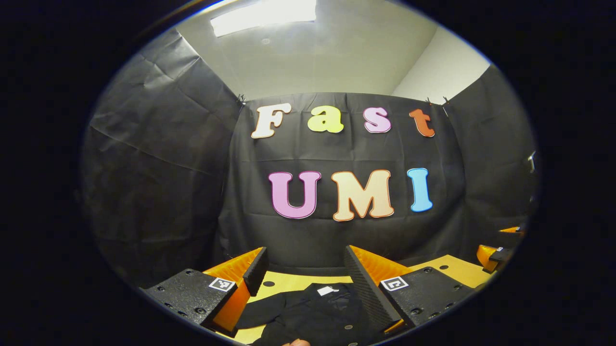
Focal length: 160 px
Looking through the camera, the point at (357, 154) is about 0.818 m away.
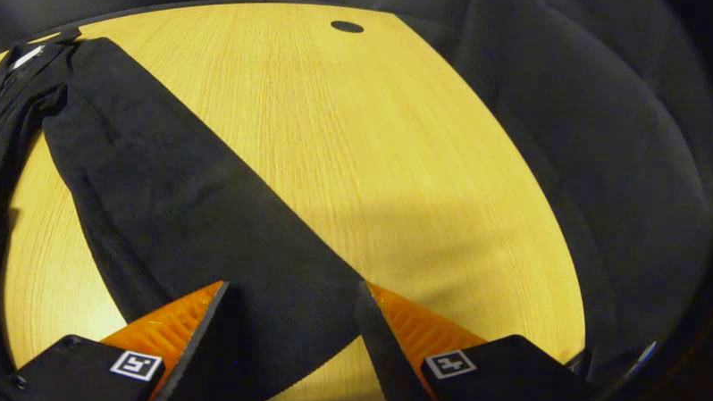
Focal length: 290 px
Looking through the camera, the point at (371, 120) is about 0.260 m away.
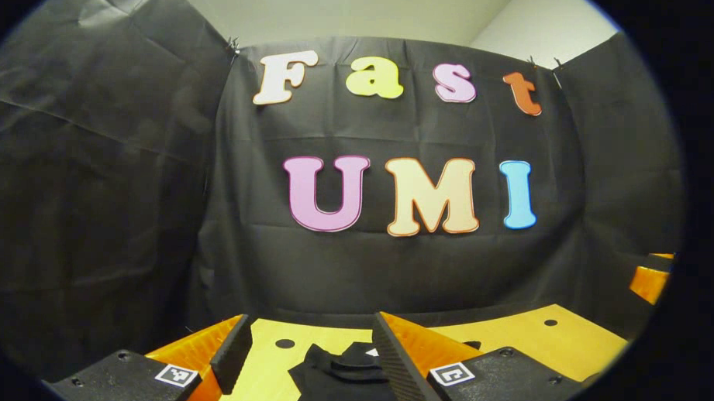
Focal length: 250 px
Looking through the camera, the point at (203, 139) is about 0.820 m away.
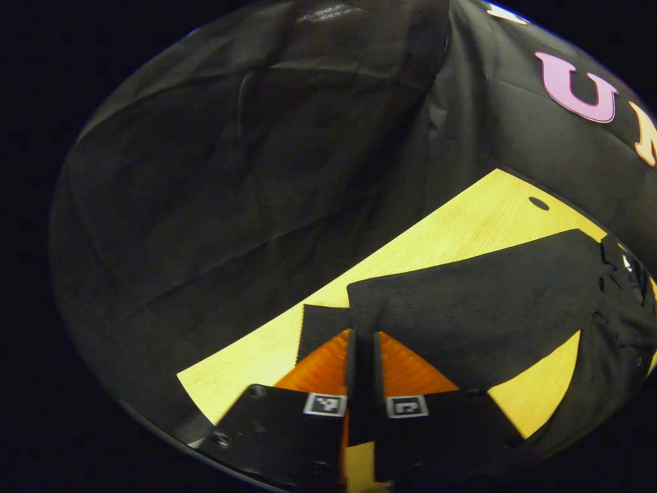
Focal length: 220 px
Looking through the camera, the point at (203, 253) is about 0.344 m away.
